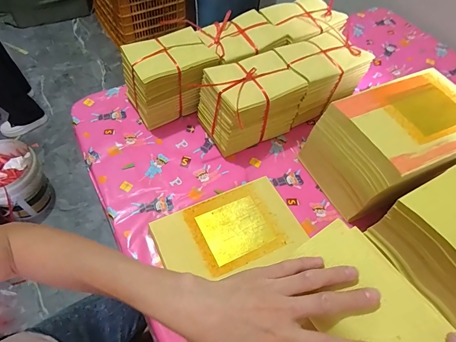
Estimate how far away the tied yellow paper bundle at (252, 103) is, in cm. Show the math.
Opposite edges: (199, 121), (305, 78)
True span ~ 23.0 cm
Span in the image = sqrt((305 - 199)**2 + (121 - 78)**2) = 114 px
Focal length ~ 300 px
Distance = focal length * true span / span in the image = 300 * 23.0 / 114 = 60.5 cm
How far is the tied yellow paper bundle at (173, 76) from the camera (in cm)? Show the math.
Opposite edges: (126, 88), (221, 61)
True span ~ 20.8 cm
Span in the image = sqrt((221 - 126)**2 + (88 - 61)**2) = 99 px
Distance = focal length * true span / span in the image = 300 * 20.8 / 99 = 63.0 cm
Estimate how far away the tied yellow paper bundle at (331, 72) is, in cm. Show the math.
Opposite edges: (291, 126), (374, 56)
True span ~ 23.4 cm
Span in the image = sqrt((374 - 291)**2 + (126 - 56)**2) = 109 px
Distance = focal length * true span / span in the image = 300 * 23.4 / 109 = 64.4 cm
